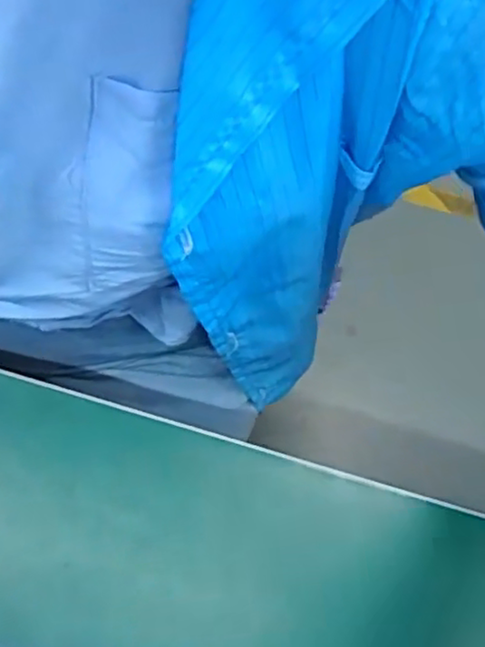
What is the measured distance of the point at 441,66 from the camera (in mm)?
200

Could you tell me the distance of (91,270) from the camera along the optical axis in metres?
0.273

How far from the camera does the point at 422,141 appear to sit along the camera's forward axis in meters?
0.232

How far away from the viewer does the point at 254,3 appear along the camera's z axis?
17.4 centimetres

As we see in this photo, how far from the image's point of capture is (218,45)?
18.4 centimetres

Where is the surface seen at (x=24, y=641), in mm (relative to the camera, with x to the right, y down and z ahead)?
(-94, 135, 279)

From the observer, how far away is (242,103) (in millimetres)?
199

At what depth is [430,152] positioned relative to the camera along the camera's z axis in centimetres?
23.6

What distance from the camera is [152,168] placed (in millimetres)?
222

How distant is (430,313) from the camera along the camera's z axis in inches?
44.48

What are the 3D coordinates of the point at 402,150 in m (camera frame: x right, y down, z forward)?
(0.056, -0.062, 0.246)
